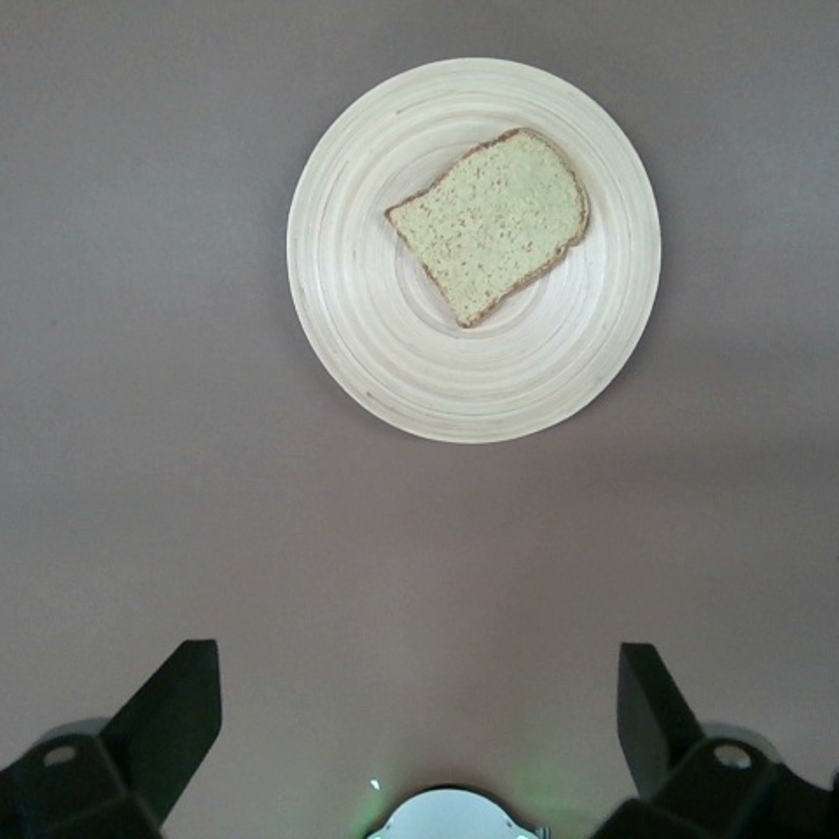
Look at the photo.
The remaining forward travel before the fingers are even with the plate at column 516, row 374 is 424 millimetres.
The vertical component of the plate at column 516, row 374's offset from the gripper axis, in the wrist image, is 70 millimetres up.
The lateral correction needed for the plate at column 516, row 374 is to the right.
